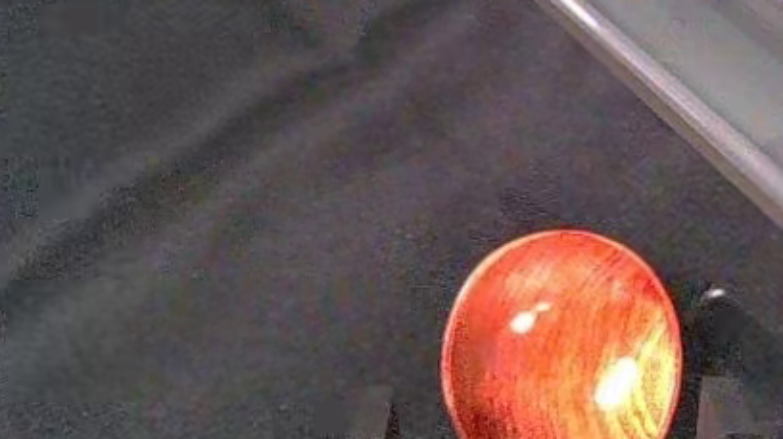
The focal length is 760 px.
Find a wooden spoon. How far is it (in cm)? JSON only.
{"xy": [561, 367], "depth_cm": 19.9}
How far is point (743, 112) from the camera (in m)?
0.25
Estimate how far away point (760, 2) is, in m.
0.27
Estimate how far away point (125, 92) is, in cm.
25.8
